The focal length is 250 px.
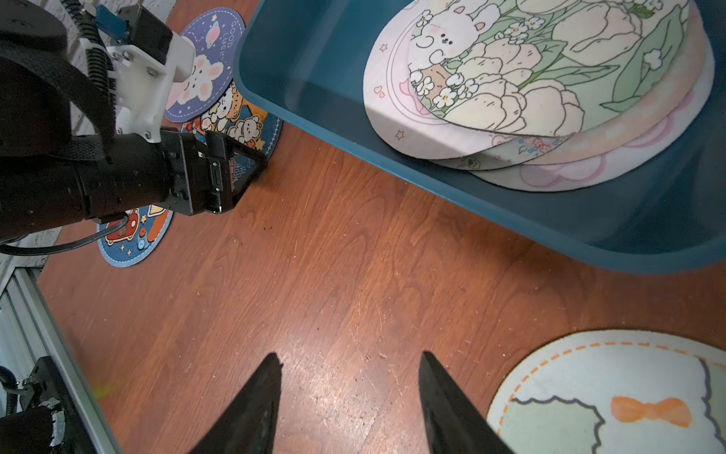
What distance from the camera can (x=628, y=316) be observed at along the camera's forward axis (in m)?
0.163

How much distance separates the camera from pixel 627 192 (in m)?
0.172

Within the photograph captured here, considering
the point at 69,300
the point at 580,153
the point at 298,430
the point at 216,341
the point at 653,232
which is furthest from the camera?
the point at 69,300

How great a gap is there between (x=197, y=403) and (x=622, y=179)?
422mm

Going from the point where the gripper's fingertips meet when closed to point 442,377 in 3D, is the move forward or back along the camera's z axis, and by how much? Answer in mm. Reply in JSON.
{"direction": "back", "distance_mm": 19}

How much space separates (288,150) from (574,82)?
0.253 meters

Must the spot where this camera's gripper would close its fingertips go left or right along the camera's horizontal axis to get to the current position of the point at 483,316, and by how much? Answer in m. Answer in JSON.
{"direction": "right", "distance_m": 0.098}

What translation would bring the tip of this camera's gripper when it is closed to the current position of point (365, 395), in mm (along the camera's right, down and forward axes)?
(11, 83, 117)

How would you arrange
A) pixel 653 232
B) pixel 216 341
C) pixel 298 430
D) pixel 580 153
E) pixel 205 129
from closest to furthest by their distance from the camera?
pixel 653 232 → pixel 580 153 → pixel 298 430 → pixel 216 341 → pixel 205 129

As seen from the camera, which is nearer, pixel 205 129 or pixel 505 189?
pixel 505 189

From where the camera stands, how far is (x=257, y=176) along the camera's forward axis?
29.2 cm

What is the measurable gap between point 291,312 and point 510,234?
0.666 feet

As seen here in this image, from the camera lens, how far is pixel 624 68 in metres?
0.173

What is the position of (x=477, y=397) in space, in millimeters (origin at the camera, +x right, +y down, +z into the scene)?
(91, 117, 184)

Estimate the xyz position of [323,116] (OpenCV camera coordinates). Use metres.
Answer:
(-0.030, -0.106, 0.270)

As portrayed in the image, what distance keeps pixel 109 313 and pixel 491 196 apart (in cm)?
49.3

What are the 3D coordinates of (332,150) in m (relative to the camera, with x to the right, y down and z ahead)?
(-0.021, -0.071, 0.264)

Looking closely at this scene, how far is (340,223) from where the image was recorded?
0.246 m

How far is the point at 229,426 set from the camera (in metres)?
0.059

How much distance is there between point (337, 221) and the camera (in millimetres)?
247

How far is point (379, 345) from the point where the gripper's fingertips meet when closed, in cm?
13.0

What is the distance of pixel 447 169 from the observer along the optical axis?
21.7 cm

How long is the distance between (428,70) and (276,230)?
20.4cm

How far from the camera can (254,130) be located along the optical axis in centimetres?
30.7

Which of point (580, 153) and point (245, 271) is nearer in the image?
point (580, 153)

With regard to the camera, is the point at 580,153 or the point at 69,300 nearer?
the point at 580,153

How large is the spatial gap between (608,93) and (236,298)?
358mm
